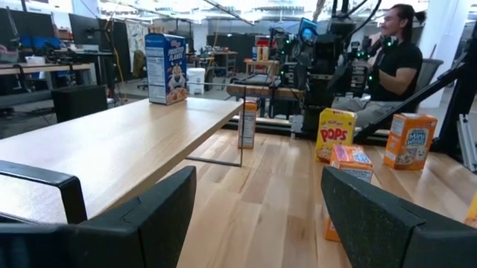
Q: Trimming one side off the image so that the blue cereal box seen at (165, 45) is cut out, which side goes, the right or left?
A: Left.
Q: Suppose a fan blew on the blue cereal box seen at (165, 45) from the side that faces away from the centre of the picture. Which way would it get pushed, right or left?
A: Right.
